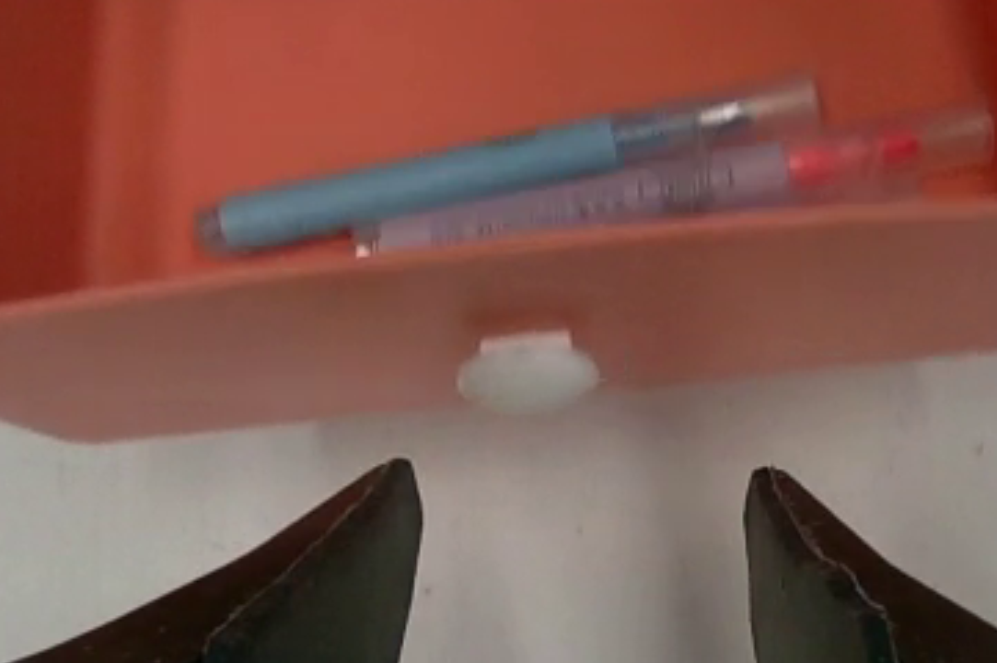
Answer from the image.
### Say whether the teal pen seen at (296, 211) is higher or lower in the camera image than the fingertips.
Higher.

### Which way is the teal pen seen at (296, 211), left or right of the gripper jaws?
Left.

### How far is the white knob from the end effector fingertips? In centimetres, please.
2.2 centimeters.

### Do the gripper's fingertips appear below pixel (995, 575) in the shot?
No.

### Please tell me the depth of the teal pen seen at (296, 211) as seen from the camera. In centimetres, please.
19.5 centimeters.

